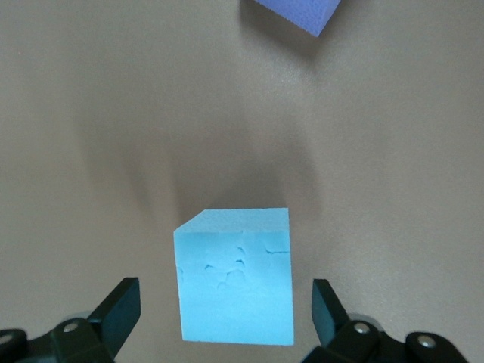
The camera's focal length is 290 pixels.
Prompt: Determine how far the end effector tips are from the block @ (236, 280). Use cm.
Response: Roughly 2.2 cm.

